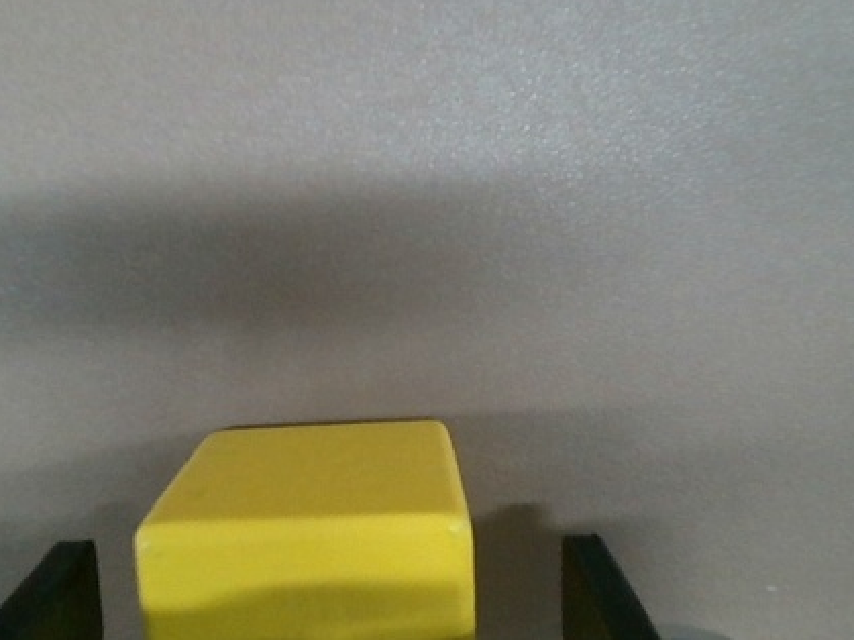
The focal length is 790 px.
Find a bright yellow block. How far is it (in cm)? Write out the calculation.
Position in the image: (304, 555)
Edges: (139, 590), (471, 590)
Size in pixels = 471 - 139 = 332 px
Real size ≈ 5.1 cm
Distance = focal length * real size / size in pixels = 790 * 5.1 / 332 = 12.1 cm
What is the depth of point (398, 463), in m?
0.140
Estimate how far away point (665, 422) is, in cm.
16.2
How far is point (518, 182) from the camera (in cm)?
15.7
